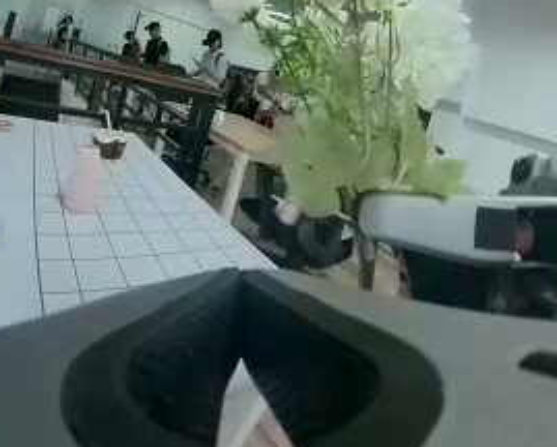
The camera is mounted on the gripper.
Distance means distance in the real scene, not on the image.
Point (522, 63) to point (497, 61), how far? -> 0.303 m
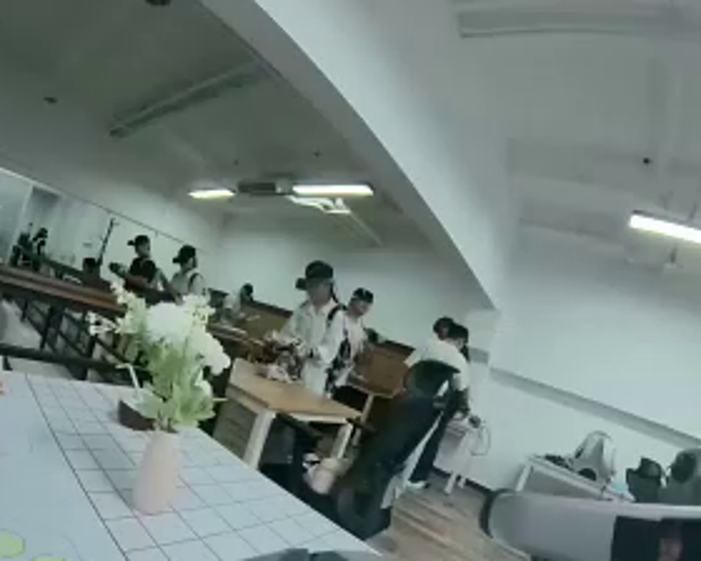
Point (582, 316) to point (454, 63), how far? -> 2.940 m
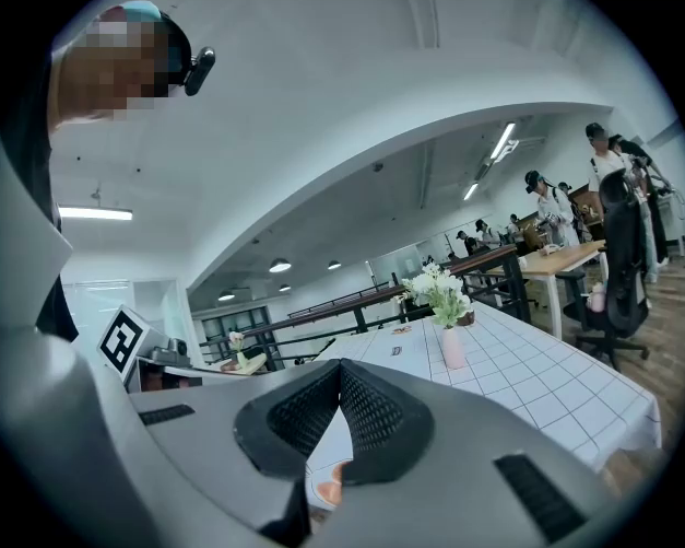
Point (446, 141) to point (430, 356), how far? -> 4.067 m
